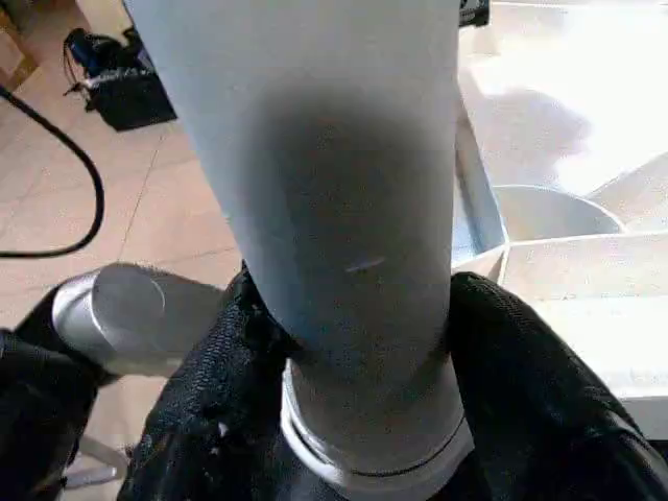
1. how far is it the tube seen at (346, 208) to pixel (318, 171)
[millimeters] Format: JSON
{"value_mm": 8}
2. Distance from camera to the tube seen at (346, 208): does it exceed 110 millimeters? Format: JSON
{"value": false}
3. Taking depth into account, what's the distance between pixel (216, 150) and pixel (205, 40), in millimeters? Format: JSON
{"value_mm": 17}
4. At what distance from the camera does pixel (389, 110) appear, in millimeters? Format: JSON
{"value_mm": 63}
